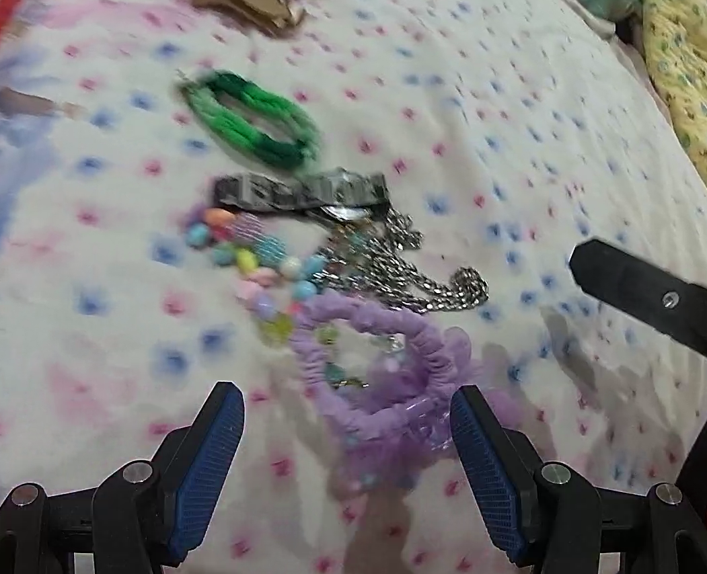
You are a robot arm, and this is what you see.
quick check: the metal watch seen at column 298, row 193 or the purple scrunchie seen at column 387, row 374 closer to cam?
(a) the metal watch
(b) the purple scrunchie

b

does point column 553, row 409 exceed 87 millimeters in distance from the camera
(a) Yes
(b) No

a

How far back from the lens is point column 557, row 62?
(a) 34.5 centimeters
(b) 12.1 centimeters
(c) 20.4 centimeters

a

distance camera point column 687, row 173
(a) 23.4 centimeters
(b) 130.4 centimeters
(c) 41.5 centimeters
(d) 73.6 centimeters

c

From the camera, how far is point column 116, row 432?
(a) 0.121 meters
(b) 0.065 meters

a

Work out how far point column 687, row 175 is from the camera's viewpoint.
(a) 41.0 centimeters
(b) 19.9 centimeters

a

